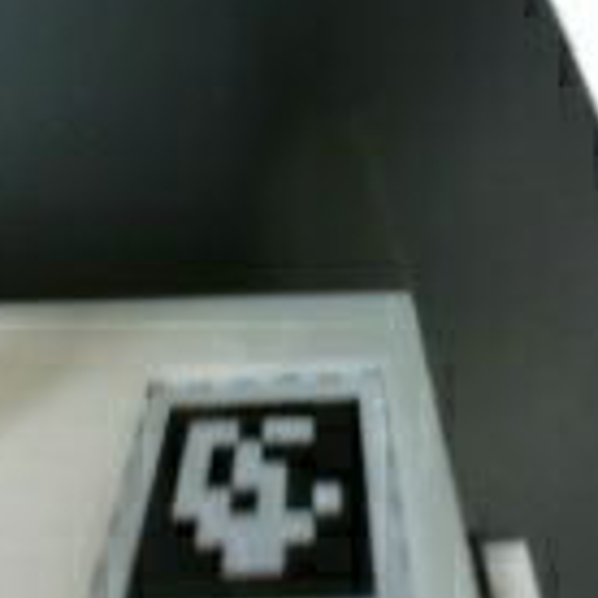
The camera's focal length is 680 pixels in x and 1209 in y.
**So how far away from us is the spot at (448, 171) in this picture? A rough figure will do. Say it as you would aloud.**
twelve centimetres

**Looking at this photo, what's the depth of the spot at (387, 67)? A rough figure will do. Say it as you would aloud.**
eleven centimetres

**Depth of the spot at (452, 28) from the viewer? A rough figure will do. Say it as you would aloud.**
eleven centimetres

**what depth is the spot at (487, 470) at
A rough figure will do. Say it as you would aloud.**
thirteen centimetres

